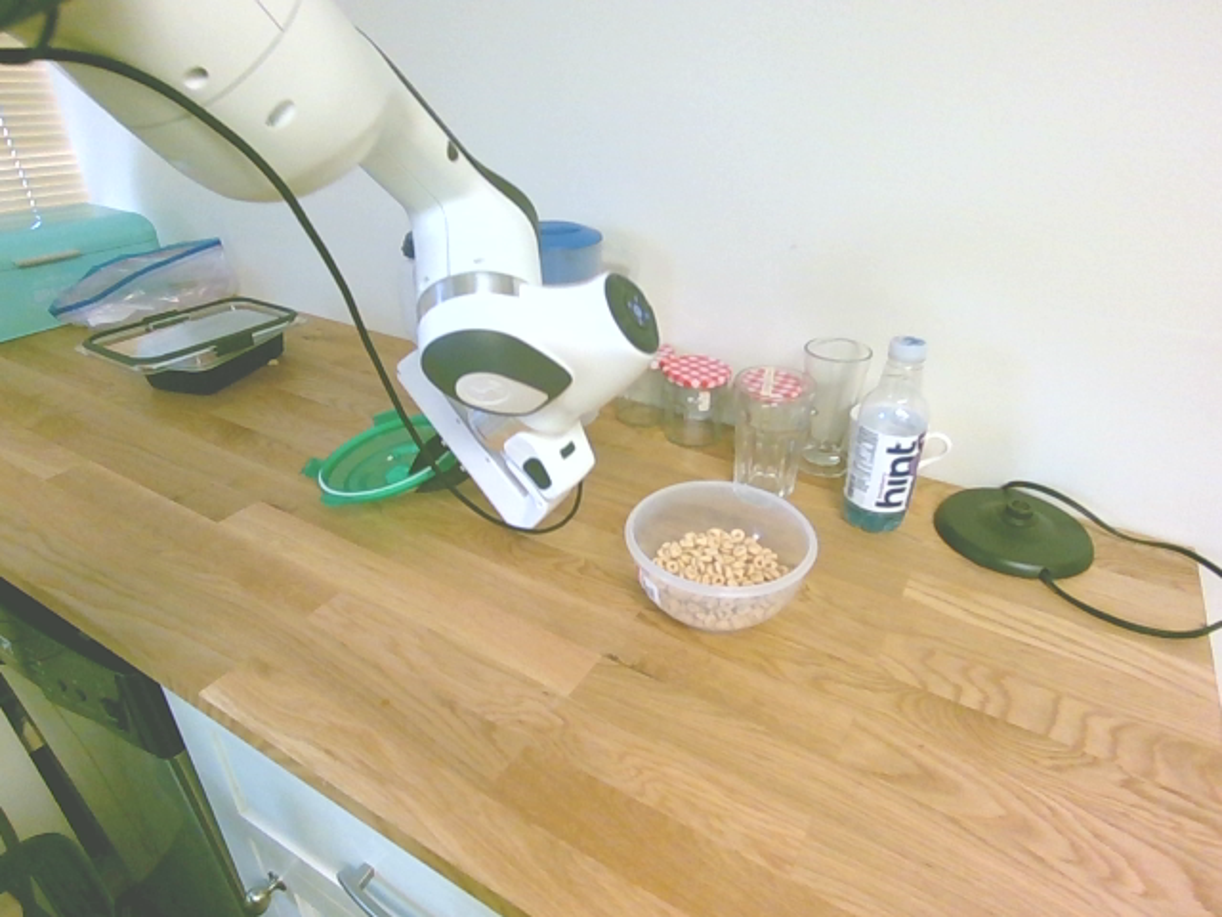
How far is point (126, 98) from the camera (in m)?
0.30
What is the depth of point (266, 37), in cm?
29.4
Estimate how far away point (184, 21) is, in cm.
27.5
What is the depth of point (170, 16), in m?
0.27
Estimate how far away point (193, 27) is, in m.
0.28
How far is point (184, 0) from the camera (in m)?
0.27
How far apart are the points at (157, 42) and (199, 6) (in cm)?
2.1
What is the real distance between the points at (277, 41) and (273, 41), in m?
0.002
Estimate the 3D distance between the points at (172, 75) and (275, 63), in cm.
3.8
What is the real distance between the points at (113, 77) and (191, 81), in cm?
2.8
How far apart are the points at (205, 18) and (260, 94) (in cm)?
3.2
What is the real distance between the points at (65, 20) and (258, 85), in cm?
10.8
